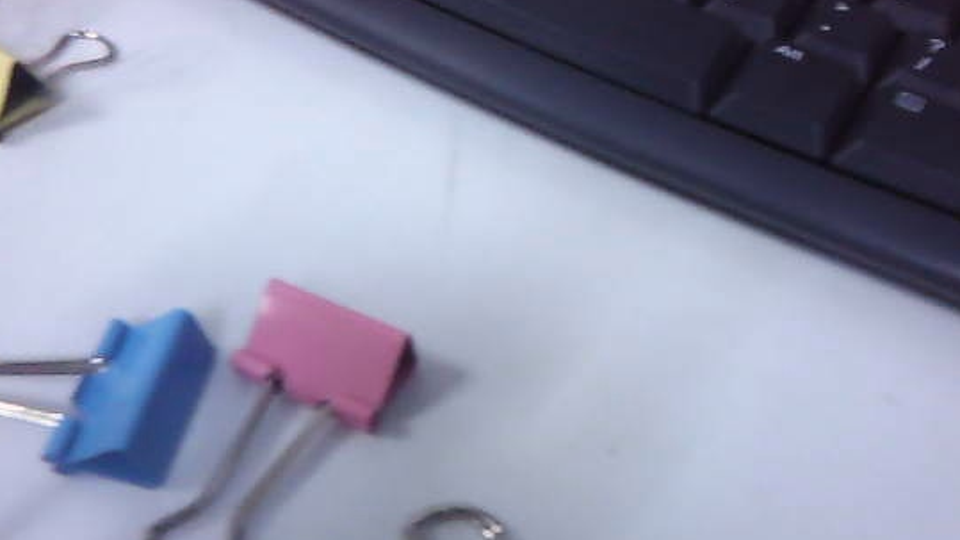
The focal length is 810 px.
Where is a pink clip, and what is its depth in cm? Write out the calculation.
Position in the image: (323, 355)
Endpoints: (254, 321), (396, 387)
Apparent span = √((396 - 254)² + (387 - 321)²) = 157 px
Actual span ≈ 2.5 cm
Distance = focal length × actual span / apparent span = 810 × 2.5 / 157 = 12.9 cm
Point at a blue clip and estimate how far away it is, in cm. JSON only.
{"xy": [129, 392], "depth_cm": 12.1}
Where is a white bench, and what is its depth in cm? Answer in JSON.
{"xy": [675, 437], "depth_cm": 13.2}
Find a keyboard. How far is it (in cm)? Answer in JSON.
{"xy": [782, 61], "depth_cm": 15.3}
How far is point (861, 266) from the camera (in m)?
0.155
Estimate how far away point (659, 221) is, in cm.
16.0
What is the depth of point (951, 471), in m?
0.132
